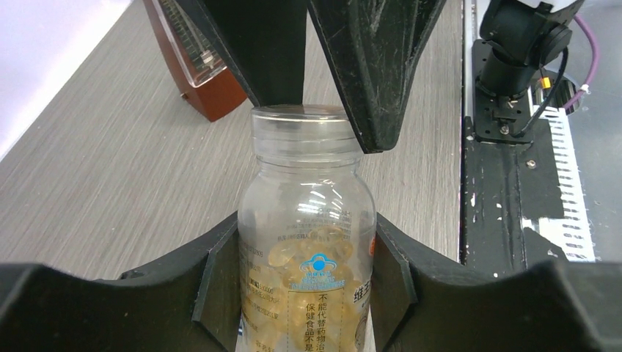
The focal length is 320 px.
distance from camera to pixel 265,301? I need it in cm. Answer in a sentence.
Pixel 265,301 appears at a camera distance of 10.3cm.
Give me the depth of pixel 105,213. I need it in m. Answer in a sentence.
Pixel 105,213 lies at roughly 0.438m from the camera.
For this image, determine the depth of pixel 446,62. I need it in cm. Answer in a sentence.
Pixel 446,62 has a depth from the camera of 50.6cm.
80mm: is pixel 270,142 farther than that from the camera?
yes
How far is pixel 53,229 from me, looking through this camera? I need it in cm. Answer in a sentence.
From the viewpoint of this photo, pixel 53,229 is 43.5cm away.
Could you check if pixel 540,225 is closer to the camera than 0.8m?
yes
